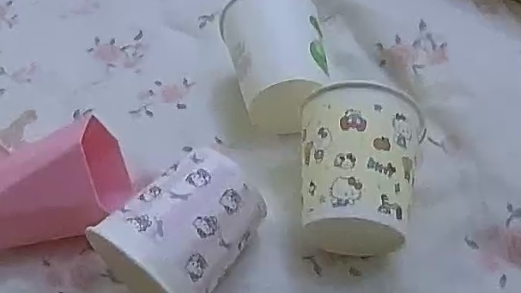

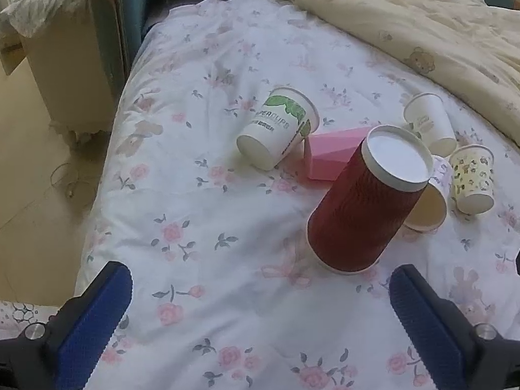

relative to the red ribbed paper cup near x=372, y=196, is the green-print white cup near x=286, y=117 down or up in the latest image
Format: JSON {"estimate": "up"}
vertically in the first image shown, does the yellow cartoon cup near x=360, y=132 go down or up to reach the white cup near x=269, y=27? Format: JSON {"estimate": "up"}
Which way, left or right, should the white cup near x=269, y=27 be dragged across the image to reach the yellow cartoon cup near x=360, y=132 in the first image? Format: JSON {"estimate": "right"}
